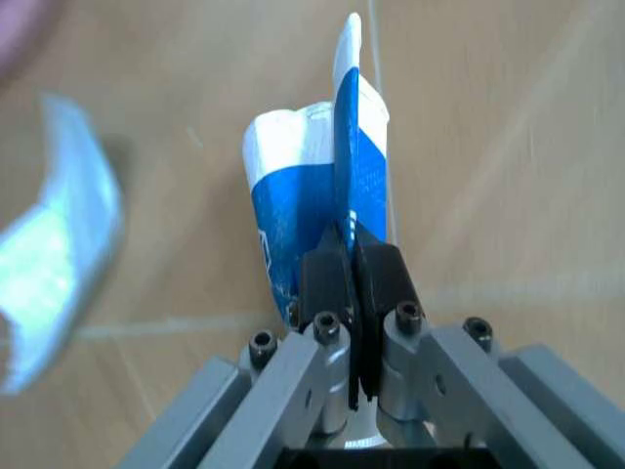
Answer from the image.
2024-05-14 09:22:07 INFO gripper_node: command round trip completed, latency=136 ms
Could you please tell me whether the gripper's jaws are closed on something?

Yes, they are.

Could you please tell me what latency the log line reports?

136 ms

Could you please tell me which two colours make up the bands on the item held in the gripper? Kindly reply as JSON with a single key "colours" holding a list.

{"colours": ["blue", "white"]}

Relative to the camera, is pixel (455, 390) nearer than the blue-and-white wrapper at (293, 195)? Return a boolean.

true

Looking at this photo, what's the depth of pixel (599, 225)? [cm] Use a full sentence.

Relative to the camera, pixel (599, 225) sits at a depth of 20.7cm.

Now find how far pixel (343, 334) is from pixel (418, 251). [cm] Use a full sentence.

Pixel (343, 334) lies at a distance from pixel (418, 251) of about 15.7cm.

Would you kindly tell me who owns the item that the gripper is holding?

I'm sorry, but the photo can't show who owns it.

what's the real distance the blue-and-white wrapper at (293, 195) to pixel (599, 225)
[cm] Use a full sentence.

As the crow flies, the blue-and-white wrapper at (293, 195) to pixel (599, 225) is 20.7cm.

